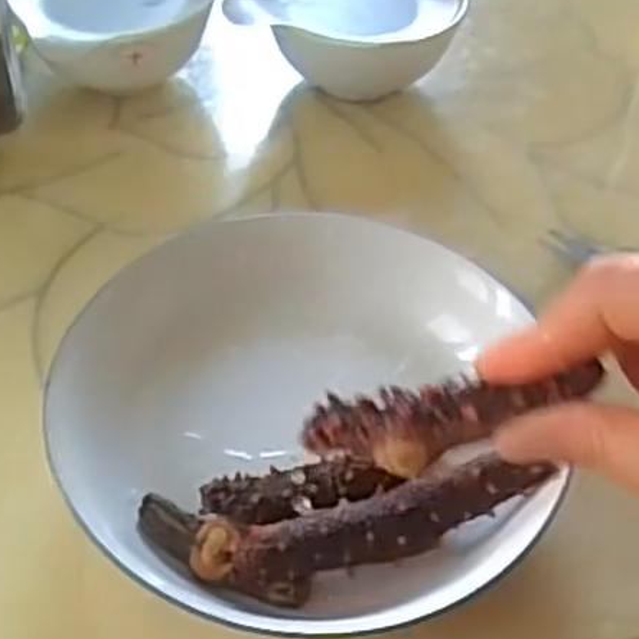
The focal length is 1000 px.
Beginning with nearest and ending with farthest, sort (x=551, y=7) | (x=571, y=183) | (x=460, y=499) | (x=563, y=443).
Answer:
(x=563, y=443)
(x=460, y=499)
(x=571, y=183)
(x=551, y=7)

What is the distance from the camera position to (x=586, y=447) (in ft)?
0.847

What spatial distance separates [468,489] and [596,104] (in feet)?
0.953

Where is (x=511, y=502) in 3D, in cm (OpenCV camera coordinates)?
(6.5, 6.2, 34.9)

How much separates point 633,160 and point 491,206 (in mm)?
83

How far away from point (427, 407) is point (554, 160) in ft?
0.923

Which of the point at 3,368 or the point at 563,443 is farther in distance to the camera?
the point at 3,368

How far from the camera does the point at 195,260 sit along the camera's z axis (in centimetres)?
39.2

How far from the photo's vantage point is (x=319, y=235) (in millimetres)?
401

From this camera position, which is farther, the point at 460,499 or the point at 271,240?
the point at 271,240

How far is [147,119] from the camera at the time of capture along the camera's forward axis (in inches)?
20.91

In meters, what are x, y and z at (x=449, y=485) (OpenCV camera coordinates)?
(0.043, 0.055, 0.342)

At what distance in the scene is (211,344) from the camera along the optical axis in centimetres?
38.7

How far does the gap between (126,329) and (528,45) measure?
342 millimetres

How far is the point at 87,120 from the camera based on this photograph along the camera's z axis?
0.527m

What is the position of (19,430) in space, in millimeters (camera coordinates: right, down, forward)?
(-115, 43, 380)

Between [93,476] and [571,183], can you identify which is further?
[571,183]

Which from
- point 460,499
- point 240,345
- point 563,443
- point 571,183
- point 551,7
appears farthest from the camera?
point 551,7

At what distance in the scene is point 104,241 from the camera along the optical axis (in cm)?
46.3

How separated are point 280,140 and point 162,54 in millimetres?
76

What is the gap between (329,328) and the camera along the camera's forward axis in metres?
0.393

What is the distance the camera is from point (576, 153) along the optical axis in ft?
1.703

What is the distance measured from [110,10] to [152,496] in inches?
10.75
